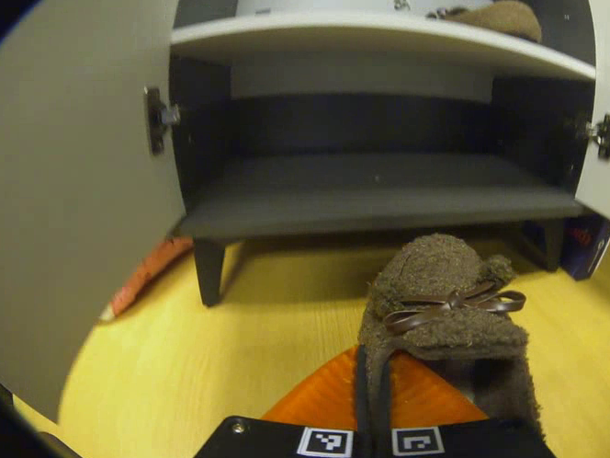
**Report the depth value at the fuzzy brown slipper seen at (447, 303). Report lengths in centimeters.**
13.0 centimeters.

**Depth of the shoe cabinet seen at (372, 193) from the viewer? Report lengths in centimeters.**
29.3 centimeters.

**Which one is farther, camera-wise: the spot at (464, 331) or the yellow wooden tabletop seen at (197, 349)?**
The yellow wooden tabletop seen at (197, 349).

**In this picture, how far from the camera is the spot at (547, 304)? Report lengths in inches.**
10.1 inches.

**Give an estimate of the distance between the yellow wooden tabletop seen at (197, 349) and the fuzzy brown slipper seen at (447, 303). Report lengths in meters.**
0.254 meters.

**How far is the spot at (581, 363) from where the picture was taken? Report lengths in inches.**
6.7 inches.

